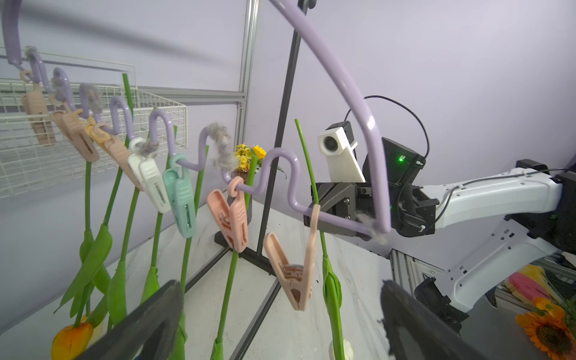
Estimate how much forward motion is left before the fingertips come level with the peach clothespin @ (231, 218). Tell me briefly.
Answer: Still 59 millimetres.
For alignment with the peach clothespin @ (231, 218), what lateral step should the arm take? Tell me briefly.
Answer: 39 millimetres to the left.
